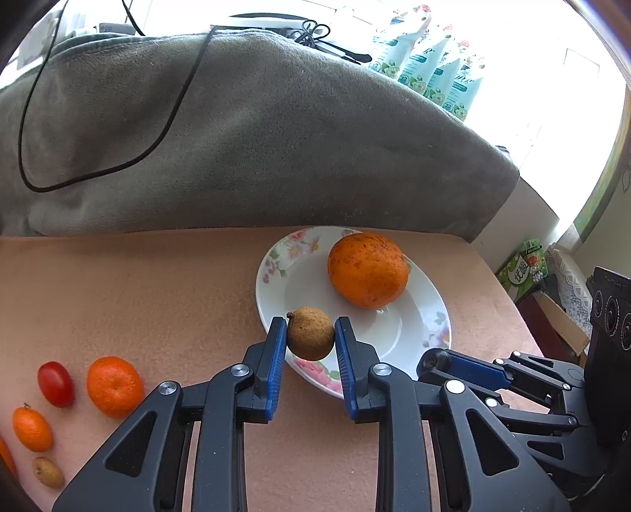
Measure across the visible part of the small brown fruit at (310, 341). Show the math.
True span ≈ 2.8 cm
Endpoints: (310, 306), (310, 361)
Span in pixels = 361 - 306 = 55 px
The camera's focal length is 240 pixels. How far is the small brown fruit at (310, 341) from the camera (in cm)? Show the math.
Distance from the camera = focal length * true span / span in pixels = 240 * 2.8 / 55 = 12.2 cm
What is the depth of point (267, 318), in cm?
15.6
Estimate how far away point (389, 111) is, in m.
0.178
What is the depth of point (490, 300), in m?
0.299
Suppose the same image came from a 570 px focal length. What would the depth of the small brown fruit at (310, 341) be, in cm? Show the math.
Distance from the camera = focal length * true span / span in pixels = 570 * 2.8 / 55 = 29.0 cm
